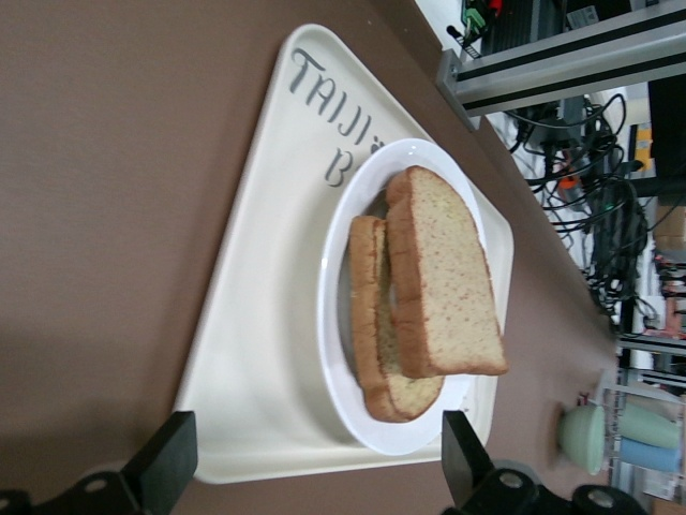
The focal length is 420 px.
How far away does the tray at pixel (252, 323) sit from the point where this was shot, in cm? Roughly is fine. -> 23 cm
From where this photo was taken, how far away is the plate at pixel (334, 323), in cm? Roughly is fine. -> 27 cm
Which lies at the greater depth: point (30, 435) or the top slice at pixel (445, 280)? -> the top slice at pixel (445, 280)
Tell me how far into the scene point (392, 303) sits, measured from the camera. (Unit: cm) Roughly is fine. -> 26 cm
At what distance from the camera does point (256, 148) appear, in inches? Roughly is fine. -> 9 in
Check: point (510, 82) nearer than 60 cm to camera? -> yes
